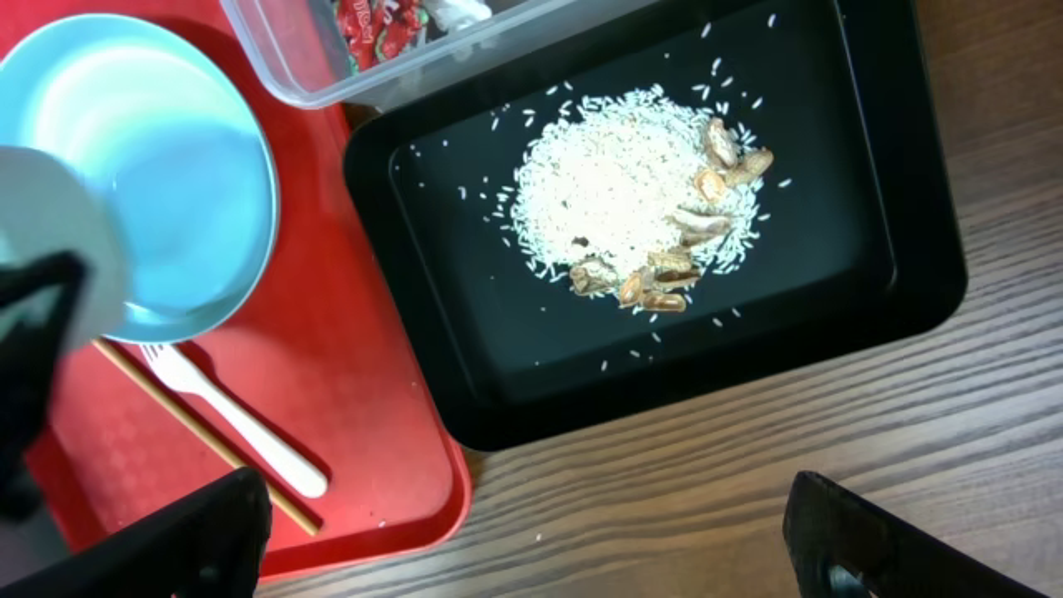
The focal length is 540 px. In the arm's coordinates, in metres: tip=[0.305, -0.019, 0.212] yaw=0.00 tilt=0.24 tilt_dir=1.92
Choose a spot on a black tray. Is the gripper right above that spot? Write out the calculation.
Black tray: at (847, 283)
Spot straight below the gripper: (559, 282)
Offset right in the image ≈ 0.157 m
Offset up in the image ≈ 0.004 m
Image right, in the arm's axes = (cos(yaw), sin(yaw)) = (cos(0.00), sin(0.00)) = (1.000, 0.000)
Image up, in the arm's axes = (-sin(yaw), cos(yaw)) = (0.000, 1.000)
Move = offset right × image right + offset up × image up = 0.157 × (1.000, 0.000) + 0.004 × (0.000, 1.000) = (0.157, 0.004) m
Goal = tip + move = (0.305, -0.019) + (0.157, 0.004) = (0.462, -0.015) m
Distance to move = √(0.157² + 0.004²) = 0.157 m
Lined up (within 0.02 m)? 0.157 ≥ 0.02, so no
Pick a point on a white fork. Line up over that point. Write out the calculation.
White fork: at (175, 371)
Spot straight below the gripper: (559, 282)
Offset right in the image ≈ -0.244 m
Offset up in the image ≈ -0.064 m
Image right, in the arm's axes = (cos(yaw), sin(yaw)) = (cos(0.00), sin(0.00)) = (1.000, 0.000)
Image up, in the arm's axes = (-sin(yaw), cos(yaw)) = (0.000, 1.000)
Move = offset right × image right + offset up × image up = -0.244 × (1.000, 0.000) + (-0.064) × (0.000, 1.000) = (-0.244, -0.064) m
Goal = tip + move = (0.305, -0.019) + (-0.244, -0.064) = (0.061, -0.083) m
Distance to move = √((-0.244)² + (-0.064)²) = 0.252 m
Lined up before the move (within 0.02 m)? 0.252 ≥ 0.02, so no
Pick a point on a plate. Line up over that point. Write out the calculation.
Plate: at (120, 100)
Spot straight below the gripper: (559, 282)
Offset right in the image ≈ -0.259 m
Offset up in the image ≈ 0.101 m
Image right, in the arm's axes = (cos(yaw), sin(yaw)) = (cos(0.00), sin(0.00)) = (1.000, 0.000)
Image up, in the arm's axes = (-sin(yaw), cos(yaw)) = (0.000, 1.000)
Move = offset right × image right + offset up × image up = -0.259 × (1.000, 0.000) + 0.101 × (0.000, 1.000) = (-0.259, 0.101) m
Goal = tip + move = (0.305, -0.019) + (-0.259, 0.101) = (0.046, 0.082) m
Distance to move = √((-0.259)² + 0.101²) = 0.278 m
Lined up before the move (within 0.02 m)? 0.278 ≥ 0.02, so no
